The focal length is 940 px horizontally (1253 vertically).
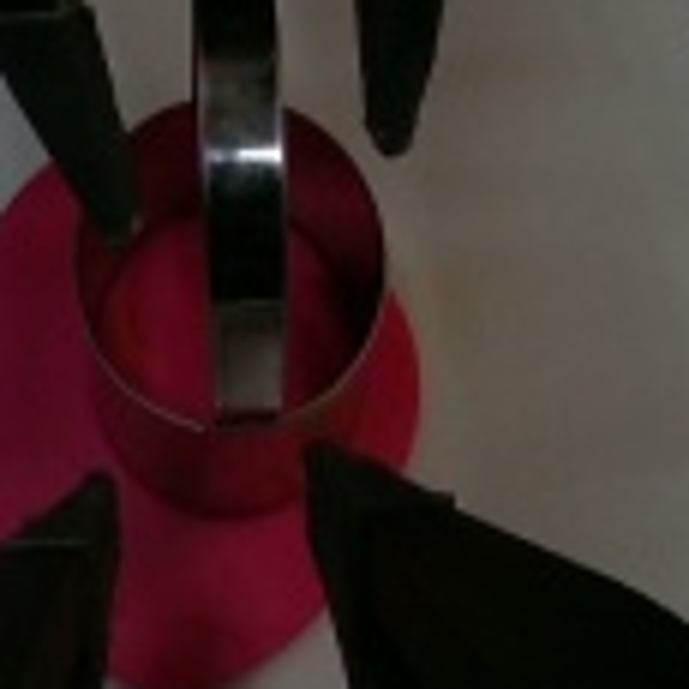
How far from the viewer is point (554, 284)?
0.206 meters

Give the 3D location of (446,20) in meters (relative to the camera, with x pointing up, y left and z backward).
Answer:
(0.059, -0.024, -0.233)

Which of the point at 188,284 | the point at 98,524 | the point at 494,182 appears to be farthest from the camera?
the point at 494,182

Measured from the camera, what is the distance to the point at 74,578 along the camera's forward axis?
10.4 centimetres

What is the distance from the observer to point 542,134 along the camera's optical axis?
8.77 inches

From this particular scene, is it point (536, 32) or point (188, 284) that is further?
point (536, 32)

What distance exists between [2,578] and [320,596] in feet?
0.249

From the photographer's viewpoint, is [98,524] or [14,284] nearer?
[98,524]

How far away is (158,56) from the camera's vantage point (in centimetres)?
21.8

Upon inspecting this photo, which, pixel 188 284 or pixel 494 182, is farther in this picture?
pixel 494 182

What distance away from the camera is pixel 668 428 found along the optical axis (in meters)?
0.196

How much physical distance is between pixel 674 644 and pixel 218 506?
92 mm

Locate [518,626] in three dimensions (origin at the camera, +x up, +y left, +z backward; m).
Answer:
(-0.020, -0.016, -0.091)

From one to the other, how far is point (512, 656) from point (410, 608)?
0.020 m

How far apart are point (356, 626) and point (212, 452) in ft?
0.120

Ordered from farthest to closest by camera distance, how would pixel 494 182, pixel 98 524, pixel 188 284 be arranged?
pixel 494 182 > pixel 188 284 > pixel 98 524

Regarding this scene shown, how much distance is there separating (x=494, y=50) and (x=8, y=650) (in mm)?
176

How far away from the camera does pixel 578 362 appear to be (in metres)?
0.199

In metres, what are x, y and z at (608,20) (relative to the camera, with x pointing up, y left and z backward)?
(0.059, -0.063, -0.240)

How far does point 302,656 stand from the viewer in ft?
0.545

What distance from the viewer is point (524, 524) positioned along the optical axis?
18.4 centimetres

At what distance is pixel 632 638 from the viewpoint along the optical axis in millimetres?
89

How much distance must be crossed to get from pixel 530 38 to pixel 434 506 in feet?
0.452
